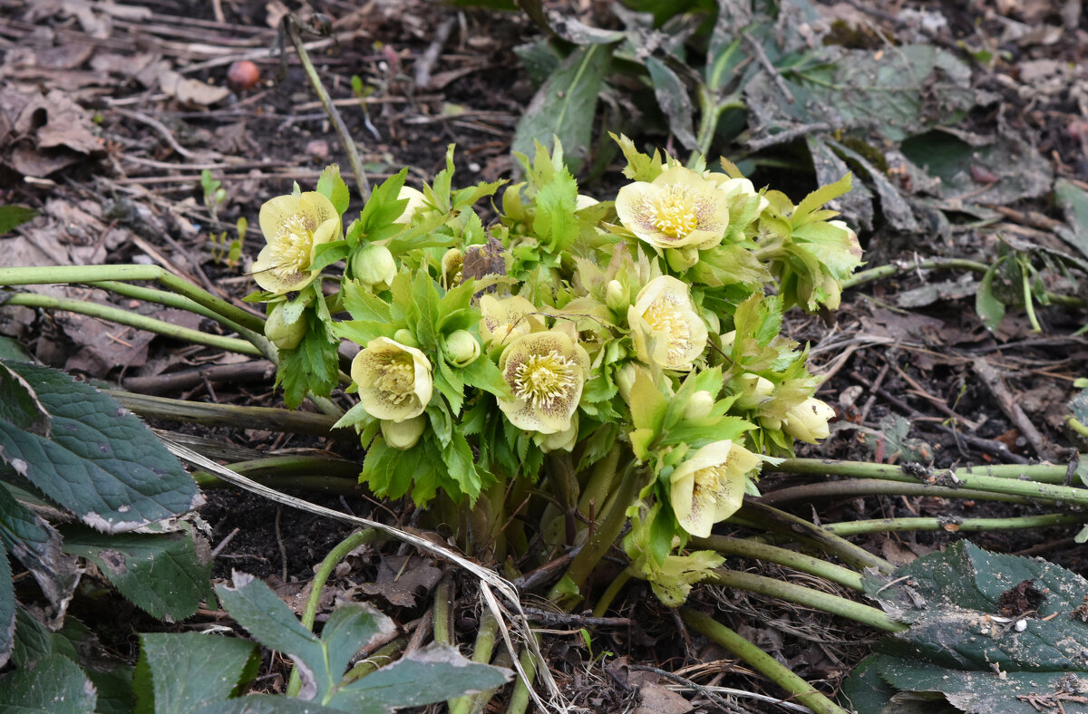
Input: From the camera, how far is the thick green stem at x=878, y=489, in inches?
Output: 30.7 inches.
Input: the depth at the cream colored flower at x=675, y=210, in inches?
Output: 25.3 inches.
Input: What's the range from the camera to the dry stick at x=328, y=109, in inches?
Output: 33.8 inches.
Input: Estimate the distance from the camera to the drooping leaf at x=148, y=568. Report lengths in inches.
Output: 25.9 inches.
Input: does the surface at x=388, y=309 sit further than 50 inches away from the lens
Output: Nope.
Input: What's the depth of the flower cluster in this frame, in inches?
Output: 23.5 inches.
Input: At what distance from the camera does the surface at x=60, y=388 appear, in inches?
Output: 26.1 inches.
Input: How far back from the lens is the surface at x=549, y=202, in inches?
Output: 25.6 inches.
